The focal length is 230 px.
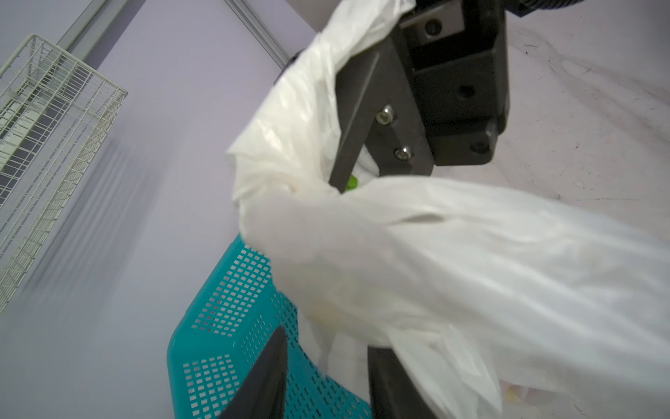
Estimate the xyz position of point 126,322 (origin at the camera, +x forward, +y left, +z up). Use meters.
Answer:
(0.418, 0.361, -0.193)

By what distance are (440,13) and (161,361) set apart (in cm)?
62.6

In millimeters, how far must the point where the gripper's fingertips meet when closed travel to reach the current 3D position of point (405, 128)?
90

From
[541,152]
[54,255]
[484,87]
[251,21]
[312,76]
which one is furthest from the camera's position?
[251,21]

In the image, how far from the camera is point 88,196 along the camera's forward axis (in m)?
0.388

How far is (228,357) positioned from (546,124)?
0.599m

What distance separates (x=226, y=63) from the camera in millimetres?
600

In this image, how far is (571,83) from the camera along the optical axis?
304mm

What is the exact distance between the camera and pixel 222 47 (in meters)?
0.594

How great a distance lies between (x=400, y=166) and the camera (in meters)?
0.113

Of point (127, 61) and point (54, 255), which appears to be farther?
point (127, 61)

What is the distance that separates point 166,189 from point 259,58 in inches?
17.38

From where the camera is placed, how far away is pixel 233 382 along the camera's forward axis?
15.54 inches

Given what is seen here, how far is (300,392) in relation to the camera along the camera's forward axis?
345 mm

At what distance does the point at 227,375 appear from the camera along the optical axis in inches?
15.78

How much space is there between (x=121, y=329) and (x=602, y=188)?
70.9cm

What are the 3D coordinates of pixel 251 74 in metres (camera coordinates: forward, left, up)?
(0.660, 0.217, 0.345)

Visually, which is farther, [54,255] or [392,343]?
[54,255]

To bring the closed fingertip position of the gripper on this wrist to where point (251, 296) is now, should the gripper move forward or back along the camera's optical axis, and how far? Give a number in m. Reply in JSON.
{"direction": "forward", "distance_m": 0.350}

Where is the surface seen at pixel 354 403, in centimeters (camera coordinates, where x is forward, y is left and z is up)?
(30.2, -3.3, -23.6)

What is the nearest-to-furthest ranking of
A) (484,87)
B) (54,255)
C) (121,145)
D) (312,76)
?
1. (312,76)
2. (484,87)
3. (54,255)
4. (121,145)

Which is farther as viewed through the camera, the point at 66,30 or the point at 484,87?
the point at 66,30

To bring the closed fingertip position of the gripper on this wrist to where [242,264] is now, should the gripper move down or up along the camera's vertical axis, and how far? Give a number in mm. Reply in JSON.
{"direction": "down", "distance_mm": 46}

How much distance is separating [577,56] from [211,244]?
2.295ft

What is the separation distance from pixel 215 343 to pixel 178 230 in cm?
22.3

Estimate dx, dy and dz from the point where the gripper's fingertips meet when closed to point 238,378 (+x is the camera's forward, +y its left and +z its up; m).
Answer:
(0.311, 0.156, -0.226)

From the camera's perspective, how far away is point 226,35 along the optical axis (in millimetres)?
607
